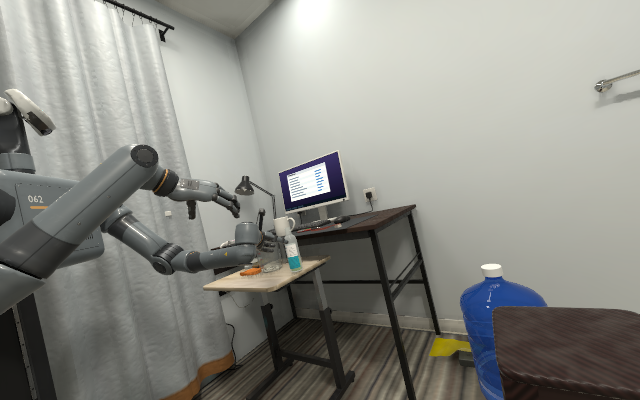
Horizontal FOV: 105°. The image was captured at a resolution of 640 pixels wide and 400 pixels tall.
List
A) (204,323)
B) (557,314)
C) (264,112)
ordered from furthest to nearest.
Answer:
1. (264,112)
2. (204,323)
3. (557,314)

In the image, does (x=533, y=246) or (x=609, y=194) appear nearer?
(x=609, y=194)

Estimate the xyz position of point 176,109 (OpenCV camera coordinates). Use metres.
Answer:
(-0.942, -0.594, 1.622)

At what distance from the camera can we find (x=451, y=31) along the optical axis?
125.1cm

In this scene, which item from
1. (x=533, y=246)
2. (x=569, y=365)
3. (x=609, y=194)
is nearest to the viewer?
(x=569, y=365)

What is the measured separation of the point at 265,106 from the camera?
2040 mm

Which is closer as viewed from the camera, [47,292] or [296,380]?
[47,292]

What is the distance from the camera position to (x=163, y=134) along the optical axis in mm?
1441

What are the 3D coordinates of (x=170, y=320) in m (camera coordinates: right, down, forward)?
(-0.748, 0.603, 1.236)

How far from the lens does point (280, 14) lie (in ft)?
6.062

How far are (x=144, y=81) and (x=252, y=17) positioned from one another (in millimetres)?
1049

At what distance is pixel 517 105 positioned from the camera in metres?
1.139

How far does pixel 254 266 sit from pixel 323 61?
1.401 m

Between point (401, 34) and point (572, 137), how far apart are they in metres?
0.965

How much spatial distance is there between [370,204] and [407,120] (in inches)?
21.63

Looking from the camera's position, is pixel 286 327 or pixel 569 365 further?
pixel 286 327

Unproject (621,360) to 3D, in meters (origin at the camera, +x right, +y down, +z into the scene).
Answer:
(0.557, 0.297, 0.457)

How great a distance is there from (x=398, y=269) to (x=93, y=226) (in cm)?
148.7

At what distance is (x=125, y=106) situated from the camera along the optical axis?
49.93 inches

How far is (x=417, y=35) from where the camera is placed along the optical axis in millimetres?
1341

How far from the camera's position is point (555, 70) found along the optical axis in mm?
1056

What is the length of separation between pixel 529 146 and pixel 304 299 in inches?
69.62

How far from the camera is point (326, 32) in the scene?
1.649 m
